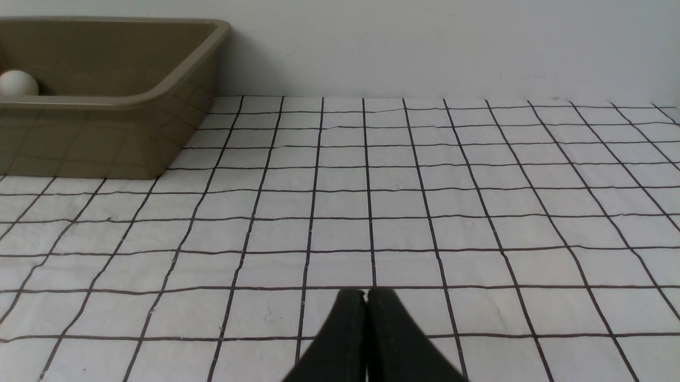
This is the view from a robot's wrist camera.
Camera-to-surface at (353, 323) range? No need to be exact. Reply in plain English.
Looks like 4 inches.
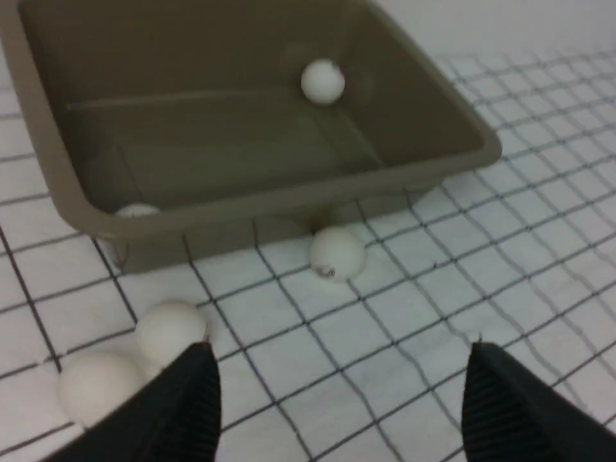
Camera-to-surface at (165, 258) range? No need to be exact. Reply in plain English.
Looks like 13 inches.
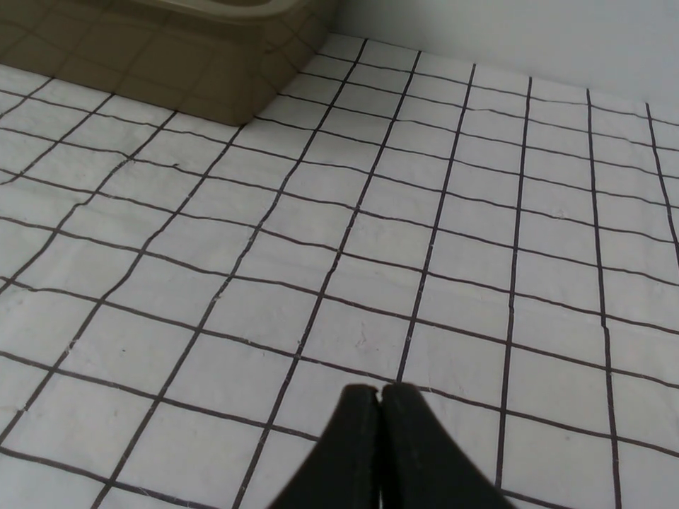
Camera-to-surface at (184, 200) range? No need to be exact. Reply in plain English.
Looks like 15 inches.
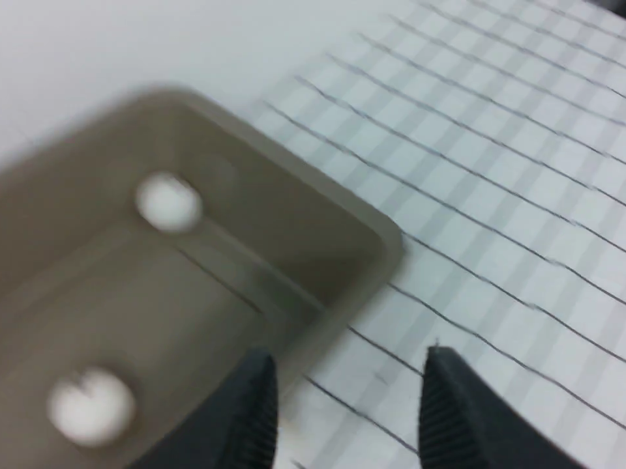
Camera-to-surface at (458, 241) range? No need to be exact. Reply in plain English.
Looks like 21 inches.
